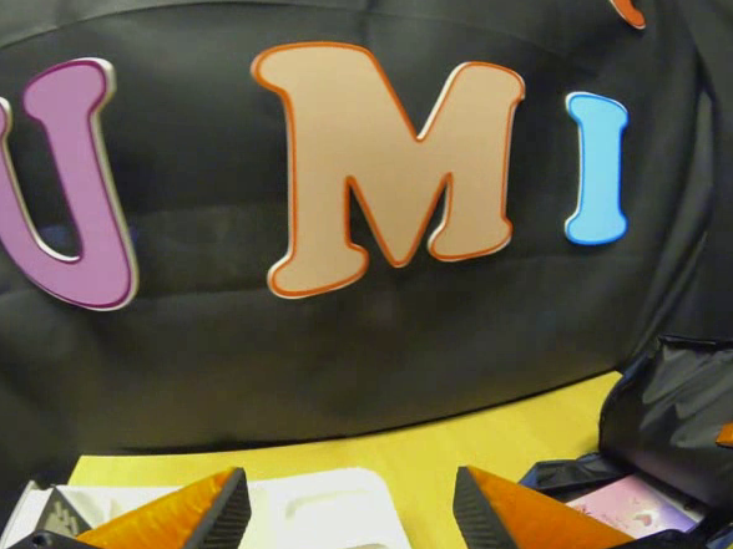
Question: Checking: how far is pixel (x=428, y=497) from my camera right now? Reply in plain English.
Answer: Looks like 19.3 inches.

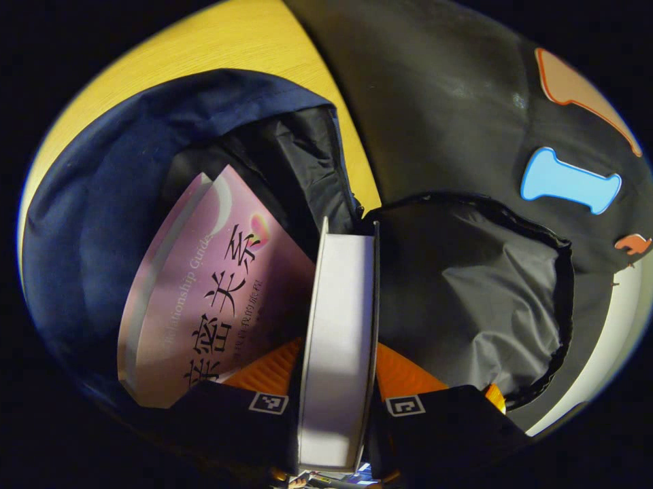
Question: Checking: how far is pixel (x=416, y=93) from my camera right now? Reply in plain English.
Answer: Looks like 9.5 inches.

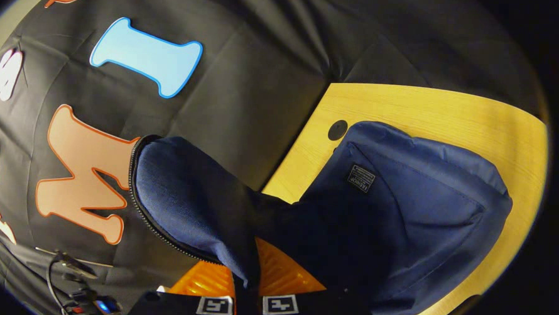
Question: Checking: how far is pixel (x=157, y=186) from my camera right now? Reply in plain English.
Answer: Looks like 3.5 inches.

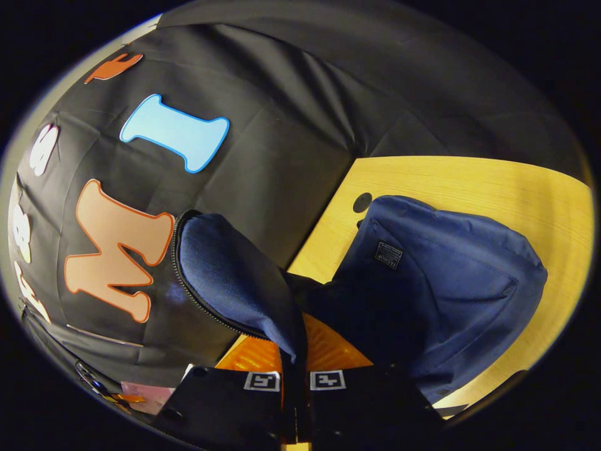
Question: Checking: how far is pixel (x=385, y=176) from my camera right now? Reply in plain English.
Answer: Looks like 19.1 inches.

